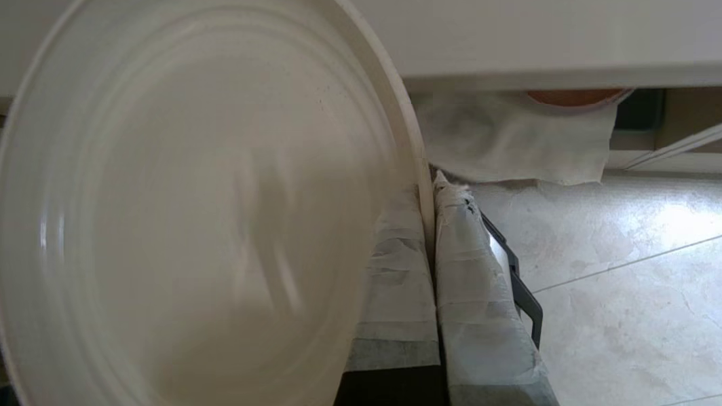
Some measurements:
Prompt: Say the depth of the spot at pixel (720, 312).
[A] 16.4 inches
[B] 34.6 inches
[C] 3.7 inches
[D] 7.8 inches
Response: [B] 34.6 inches

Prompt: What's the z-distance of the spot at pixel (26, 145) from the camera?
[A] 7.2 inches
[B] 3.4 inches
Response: [A] 7.2 inches

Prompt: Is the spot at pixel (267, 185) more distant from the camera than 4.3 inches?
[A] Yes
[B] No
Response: [A] Yes

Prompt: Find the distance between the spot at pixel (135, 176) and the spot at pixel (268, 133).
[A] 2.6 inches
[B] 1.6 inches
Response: [A] 2.6 inches

